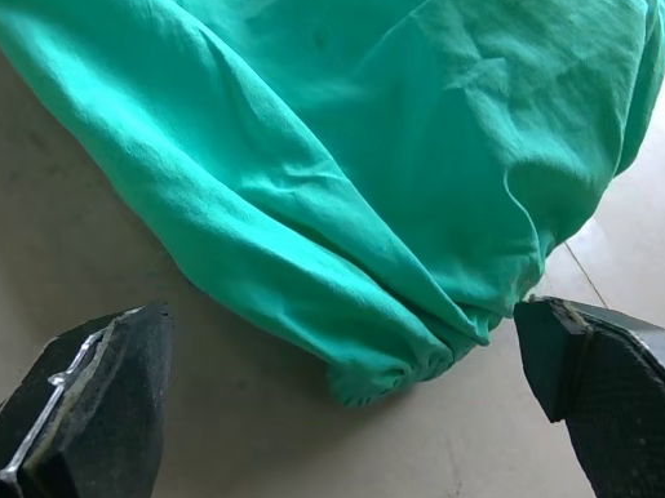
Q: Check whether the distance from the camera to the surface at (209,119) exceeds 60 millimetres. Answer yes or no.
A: yes
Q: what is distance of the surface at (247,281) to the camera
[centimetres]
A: 13
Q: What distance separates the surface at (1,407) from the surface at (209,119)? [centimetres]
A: 10
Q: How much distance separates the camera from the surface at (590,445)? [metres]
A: 0.09
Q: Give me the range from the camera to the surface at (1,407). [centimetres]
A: 6
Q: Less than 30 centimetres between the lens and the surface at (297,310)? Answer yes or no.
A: yes
